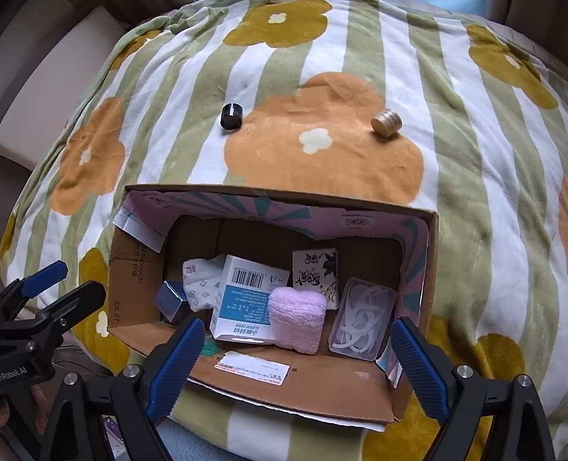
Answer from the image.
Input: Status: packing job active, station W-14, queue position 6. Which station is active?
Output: Station W-14
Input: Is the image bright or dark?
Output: It is fairly evenly lit, with somewhat darker areas inside the box.
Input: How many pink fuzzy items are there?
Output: There is one pink fuzzy item.
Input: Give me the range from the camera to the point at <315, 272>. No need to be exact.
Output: I'd say 23 cm.
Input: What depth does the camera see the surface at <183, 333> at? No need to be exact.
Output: Maybe 9 cm.
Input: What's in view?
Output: An open cardboard box holding small packs, a pink fuzzy cloth item and a clear container, plus a small black object and a tan cylinder on a striped floral cloth, with black and blue grippers at the edges.
